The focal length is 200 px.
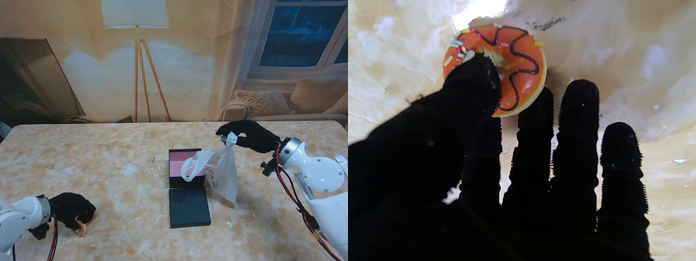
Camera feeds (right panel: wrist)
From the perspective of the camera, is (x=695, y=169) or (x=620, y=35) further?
(x=695, y=169)

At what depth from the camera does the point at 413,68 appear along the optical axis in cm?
12.8

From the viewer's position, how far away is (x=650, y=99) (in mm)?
115

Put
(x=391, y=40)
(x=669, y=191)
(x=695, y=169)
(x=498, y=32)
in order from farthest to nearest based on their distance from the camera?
1. (x=669, y=191)
2. (x=695, y=169)
3. (x=391, y=40)
4. (x=498, y=32)

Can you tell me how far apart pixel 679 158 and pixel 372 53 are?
0.728ft

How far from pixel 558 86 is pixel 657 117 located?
0.207 ft

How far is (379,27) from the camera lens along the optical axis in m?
0.111

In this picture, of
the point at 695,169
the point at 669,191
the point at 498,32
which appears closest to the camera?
the point at 498,32

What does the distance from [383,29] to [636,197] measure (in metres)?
0.170

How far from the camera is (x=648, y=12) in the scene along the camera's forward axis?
3.38 inches

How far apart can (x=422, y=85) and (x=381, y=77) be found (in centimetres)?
3.2

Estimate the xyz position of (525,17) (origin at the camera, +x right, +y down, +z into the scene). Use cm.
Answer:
(0.1, -5.4, 9.5)

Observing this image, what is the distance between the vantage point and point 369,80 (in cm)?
14.2

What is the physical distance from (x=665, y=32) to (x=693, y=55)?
0.063 feet

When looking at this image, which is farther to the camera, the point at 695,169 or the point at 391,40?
the point at 695,169

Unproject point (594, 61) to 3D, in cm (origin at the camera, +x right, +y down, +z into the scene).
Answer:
(3.8, -3.6, 10.5)

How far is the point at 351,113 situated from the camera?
0.176 metres

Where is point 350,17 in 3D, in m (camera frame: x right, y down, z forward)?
(-0.099, -0.065, 0.110)

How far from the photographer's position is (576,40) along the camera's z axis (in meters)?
0.099

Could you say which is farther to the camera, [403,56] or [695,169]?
[695,169]

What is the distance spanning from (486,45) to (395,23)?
0.058 m

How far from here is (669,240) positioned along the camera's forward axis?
9.98 inches

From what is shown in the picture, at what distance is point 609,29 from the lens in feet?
0.305
